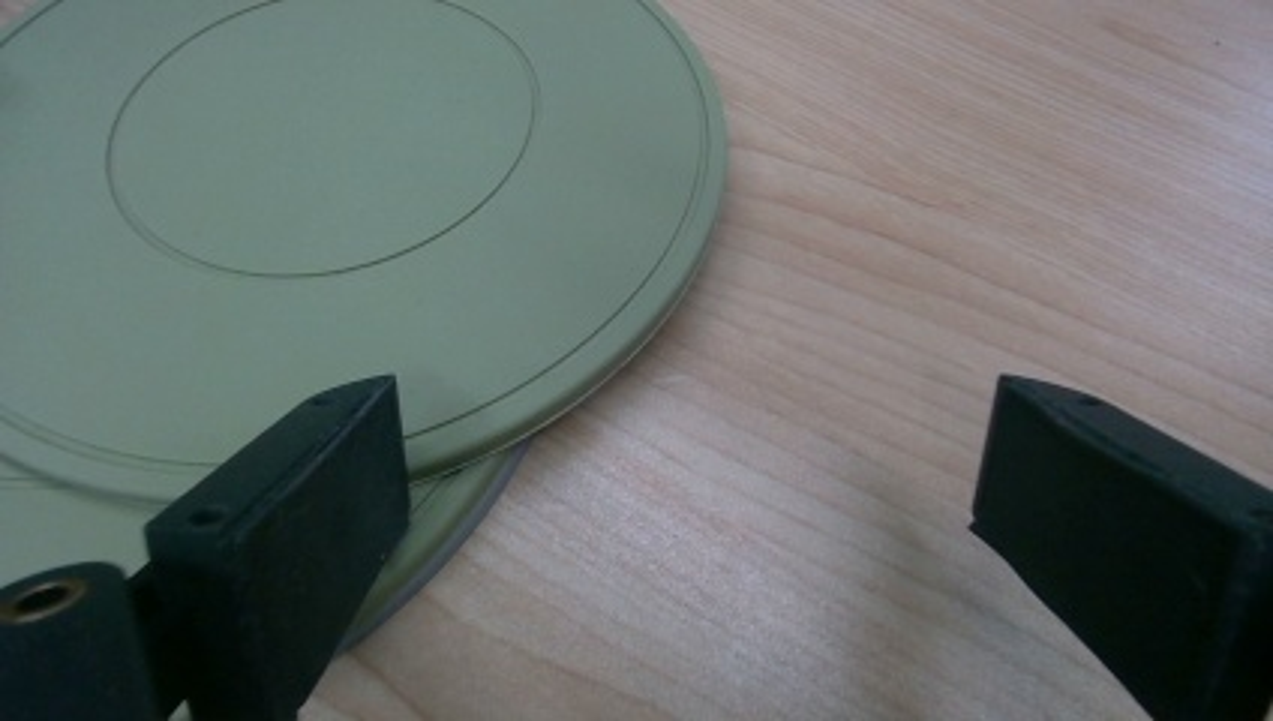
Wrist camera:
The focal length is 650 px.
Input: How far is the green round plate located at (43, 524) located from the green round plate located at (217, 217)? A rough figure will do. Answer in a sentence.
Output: The 3D distance between the green round plate located at (43, 524) and the green round plate located at (217, 217) comes to 58 mm.
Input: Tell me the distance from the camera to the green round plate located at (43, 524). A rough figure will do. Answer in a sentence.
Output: From the look of it, the green round plate located at (43, 524) is 99 mm from the camera.
